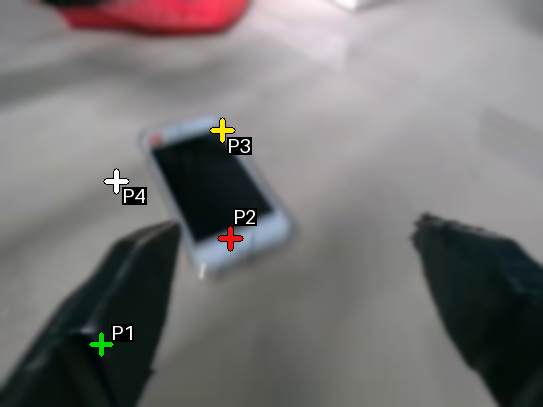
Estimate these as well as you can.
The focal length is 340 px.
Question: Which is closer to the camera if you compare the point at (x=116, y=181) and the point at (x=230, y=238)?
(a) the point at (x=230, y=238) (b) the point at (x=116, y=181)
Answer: (a)

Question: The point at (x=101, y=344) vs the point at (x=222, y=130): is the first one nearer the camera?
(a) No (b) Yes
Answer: (b)

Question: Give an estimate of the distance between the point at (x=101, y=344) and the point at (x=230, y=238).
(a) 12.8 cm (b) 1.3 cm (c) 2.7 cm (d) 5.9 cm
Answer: (a)

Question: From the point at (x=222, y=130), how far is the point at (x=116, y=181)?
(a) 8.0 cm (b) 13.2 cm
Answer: (a)

